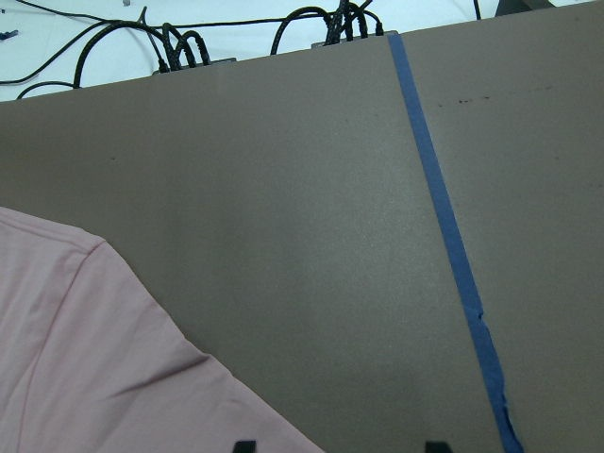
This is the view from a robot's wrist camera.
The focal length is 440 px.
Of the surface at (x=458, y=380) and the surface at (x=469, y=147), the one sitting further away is the surface at (x=469, y=147).
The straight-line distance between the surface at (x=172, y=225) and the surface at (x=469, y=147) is 198 mm.
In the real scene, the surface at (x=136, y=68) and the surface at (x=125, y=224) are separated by 299 mm, point to point.
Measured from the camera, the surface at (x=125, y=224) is 284 mm away.
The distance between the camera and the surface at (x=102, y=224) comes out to 287 mm.
